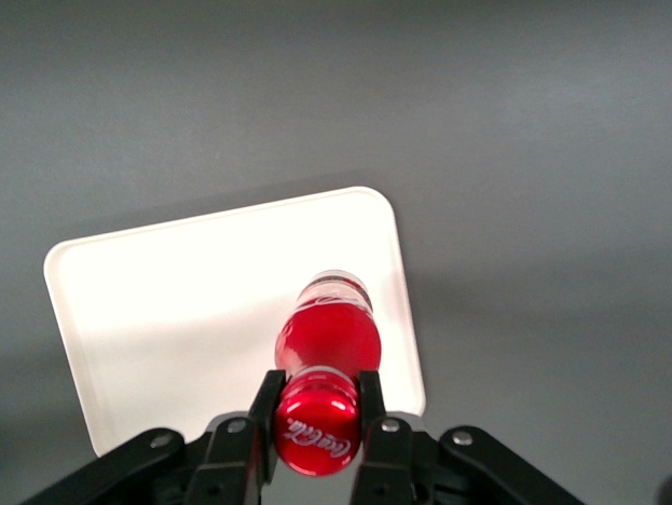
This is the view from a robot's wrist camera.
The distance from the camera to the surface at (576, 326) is 410 mm.
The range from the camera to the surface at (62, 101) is 401 mm.
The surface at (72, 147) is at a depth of 406 mm.
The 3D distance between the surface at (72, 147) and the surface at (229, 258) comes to 186 mm.
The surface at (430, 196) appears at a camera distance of 397 mm.
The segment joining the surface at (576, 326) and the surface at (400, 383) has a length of 186 mm.
